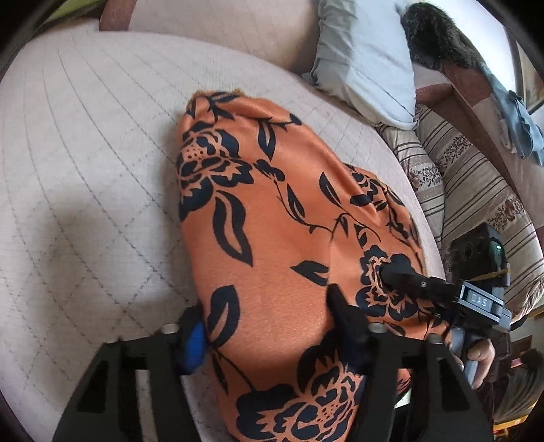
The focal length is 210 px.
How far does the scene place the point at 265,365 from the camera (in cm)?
7.3

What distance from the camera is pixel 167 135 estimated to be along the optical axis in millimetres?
156

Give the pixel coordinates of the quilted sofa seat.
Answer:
[85,163]

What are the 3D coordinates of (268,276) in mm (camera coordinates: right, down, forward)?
(-2, 18, 87)

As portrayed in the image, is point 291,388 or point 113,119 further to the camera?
point 113,119

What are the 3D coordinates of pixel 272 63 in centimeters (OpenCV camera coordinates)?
(0.1, -38.3, 35.6)

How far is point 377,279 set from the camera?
0.523 ft

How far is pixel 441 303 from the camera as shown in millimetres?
121

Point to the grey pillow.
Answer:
(360, 58)

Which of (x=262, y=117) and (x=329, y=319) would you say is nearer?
(x=329, y=319)

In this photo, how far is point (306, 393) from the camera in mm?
73

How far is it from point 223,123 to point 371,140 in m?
0.416

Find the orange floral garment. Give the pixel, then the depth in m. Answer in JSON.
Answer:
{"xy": [278, 211], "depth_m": 0.109}

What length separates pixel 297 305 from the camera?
3.37 inches

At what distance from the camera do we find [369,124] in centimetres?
47.4

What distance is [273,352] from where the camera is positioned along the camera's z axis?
2.92 inches

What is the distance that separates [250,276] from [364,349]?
2.21 inches

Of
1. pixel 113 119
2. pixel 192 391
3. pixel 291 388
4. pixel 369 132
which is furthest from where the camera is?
pixel 369 132

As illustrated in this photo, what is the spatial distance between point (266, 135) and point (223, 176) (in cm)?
5.3

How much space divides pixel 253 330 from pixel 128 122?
19.7 cm
